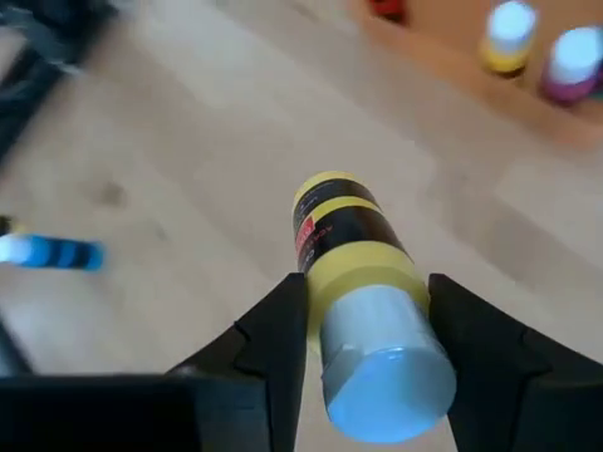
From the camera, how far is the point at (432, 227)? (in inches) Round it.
14
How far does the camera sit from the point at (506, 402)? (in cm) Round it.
6
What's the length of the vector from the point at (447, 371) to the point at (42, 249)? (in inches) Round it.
18
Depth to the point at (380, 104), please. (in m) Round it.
0.39
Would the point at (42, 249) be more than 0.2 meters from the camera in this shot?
yes
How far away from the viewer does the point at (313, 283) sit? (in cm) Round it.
10
